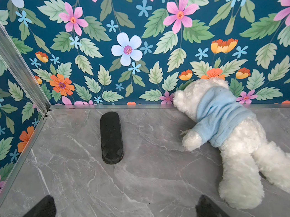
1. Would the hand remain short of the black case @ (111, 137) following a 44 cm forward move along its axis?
no
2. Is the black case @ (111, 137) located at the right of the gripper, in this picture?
no
